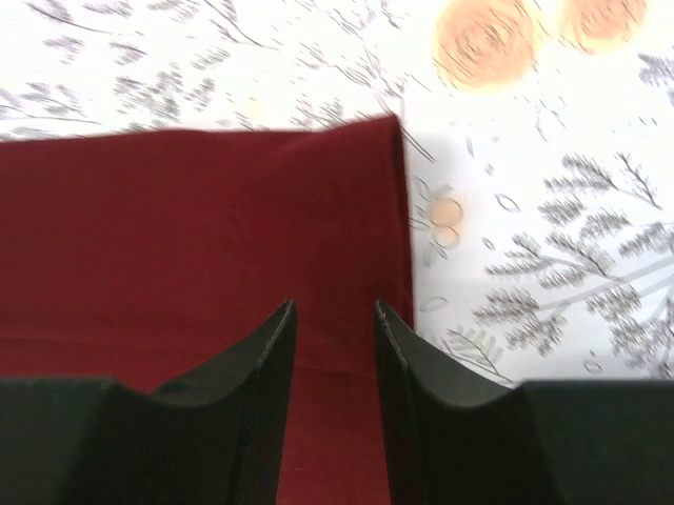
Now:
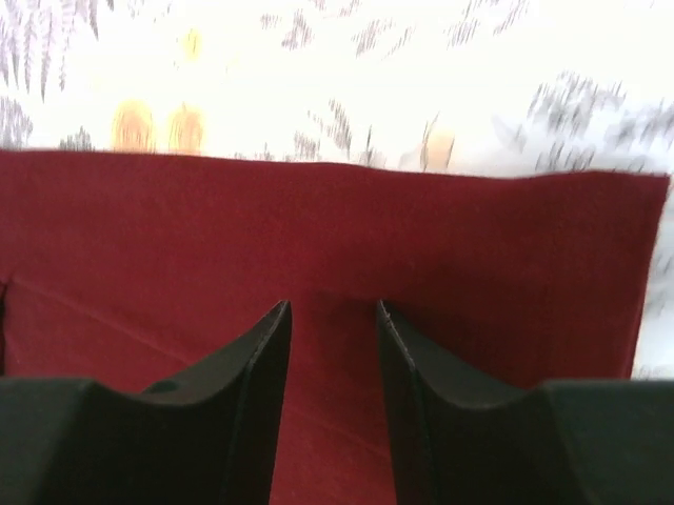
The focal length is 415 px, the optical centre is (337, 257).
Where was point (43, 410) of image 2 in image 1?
on the gripper
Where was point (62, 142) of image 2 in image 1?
out of view
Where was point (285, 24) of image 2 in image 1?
out of view
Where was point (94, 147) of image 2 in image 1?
out of view
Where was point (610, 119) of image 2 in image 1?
out of view
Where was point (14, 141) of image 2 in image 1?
out of view
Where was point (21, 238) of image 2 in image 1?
out of view
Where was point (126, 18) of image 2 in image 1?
out of view
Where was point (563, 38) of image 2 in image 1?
out of view
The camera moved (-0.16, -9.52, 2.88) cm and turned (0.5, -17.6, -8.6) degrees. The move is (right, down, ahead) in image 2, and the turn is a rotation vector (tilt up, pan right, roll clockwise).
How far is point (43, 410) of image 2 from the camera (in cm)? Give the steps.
Match in image 1: it moves with the camera, so can't triangulate
Depth ≈ 3.3 cm
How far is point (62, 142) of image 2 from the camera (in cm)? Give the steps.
Match in image 1: out of view, so can't triangulate
Depth ≈ 24.7 cm
